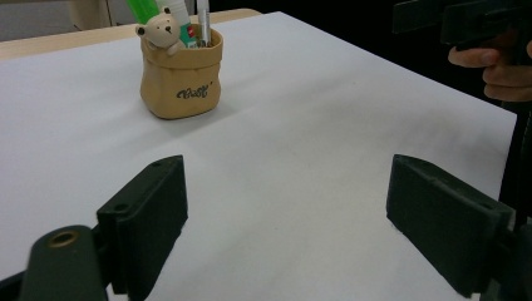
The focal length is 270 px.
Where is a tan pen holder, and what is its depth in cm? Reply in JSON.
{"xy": [180, 84], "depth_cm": 25.9}
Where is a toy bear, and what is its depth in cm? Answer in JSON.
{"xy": [159, 31], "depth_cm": 22.1}
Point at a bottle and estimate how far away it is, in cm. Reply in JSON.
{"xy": [188, 39], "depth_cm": 26.8}
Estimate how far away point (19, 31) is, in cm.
141.5
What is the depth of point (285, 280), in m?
0.185
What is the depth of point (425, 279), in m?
0.204
